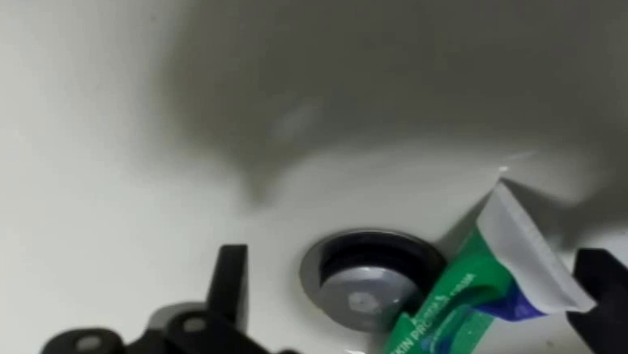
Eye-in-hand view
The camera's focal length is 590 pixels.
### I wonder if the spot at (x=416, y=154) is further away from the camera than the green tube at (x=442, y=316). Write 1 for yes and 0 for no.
0

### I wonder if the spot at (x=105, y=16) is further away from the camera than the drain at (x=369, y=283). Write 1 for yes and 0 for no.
0

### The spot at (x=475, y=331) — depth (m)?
The spot at (x=475, y=331) sits 0.179m from the camera.

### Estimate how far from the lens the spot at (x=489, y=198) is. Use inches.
In this image, the depth of the spot at (x=489, y=198) is roughly 6.2in.

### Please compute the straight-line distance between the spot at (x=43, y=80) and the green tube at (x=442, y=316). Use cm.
The distance separating the spot at (x=43, y=80) and the green tube at (x=442, y=316) is roughly 12.8cm.

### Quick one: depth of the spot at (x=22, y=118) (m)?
The depth of the spot at (x=22, y=118) is 0.160m.

